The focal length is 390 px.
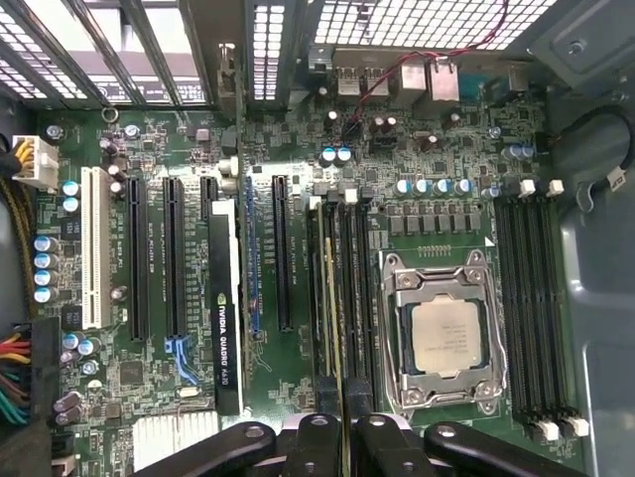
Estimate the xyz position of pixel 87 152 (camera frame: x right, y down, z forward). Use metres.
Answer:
(-0.130, -0.052, 0.222)

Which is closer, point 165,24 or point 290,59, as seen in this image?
point 165,24

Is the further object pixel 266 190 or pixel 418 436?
pixel 266 190

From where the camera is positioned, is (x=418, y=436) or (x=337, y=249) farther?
(x=337, y=249)

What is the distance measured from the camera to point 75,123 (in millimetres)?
223

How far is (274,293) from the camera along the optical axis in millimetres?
231

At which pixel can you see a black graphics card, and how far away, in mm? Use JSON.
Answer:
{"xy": [225, 318], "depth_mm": 159}

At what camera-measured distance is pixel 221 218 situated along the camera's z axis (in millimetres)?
162

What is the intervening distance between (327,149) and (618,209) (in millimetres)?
171

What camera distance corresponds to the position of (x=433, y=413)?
238mm

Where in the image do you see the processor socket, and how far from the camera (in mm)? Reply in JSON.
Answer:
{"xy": [446, 339], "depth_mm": 236}

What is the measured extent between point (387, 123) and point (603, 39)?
111 millimetres

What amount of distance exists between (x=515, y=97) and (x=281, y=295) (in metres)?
0.19

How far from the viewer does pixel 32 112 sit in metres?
0.22

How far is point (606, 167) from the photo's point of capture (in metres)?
0.23

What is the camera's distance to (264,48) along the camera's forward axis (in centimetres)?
17.5

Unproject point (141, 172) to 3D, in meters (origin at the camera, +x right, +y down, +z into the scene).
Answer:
(-0.101, -0.041, 0.226)

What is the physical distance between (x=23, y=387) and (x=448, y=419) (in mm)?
231

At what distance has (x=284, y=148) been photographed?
23.9 cm
